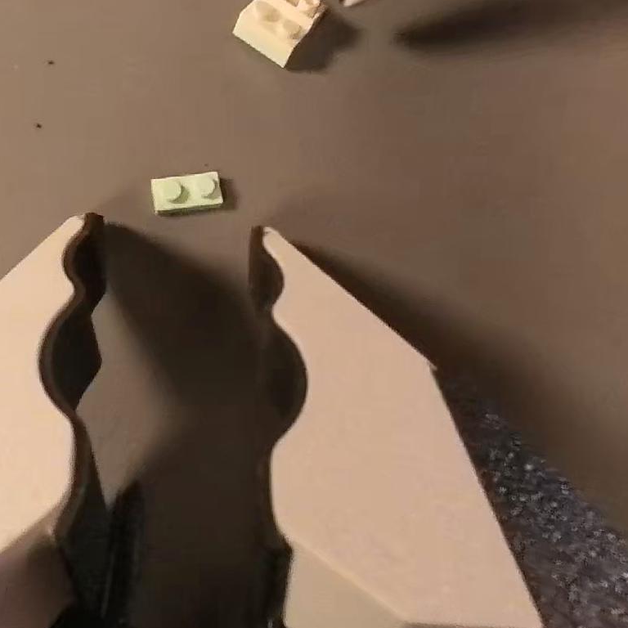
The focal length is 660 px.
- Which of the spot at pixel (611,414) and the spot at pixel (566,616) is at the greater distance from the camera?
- the spot at pixel (611,414)
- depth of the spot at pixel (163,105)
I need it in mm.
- Estimated at 158 mm.
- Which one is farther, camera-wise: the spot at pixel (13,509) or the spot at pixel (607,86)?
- I'd go with the spot at pixel (607,86).
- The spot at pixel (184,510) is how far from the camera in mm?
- That's 139 mm.
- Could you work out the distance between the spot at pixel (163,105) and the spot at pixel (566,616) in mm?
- I get 134 mm.
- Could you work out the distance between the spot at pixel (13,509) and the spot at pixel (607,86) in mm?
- Around 187 mm, point to point.
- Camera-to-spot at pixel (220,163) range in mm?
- The depth is 159 mm.
